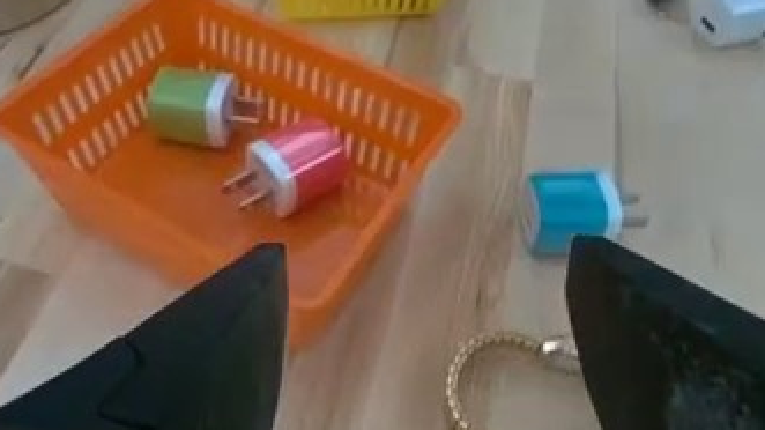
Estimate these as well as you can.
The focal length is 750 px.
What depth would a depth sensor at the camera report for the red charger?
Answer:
approx. 12.2 inches
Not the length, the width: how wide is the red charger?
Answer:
approx. 1.3 inches
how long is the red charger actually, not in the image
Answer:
approx. 2.0 inches
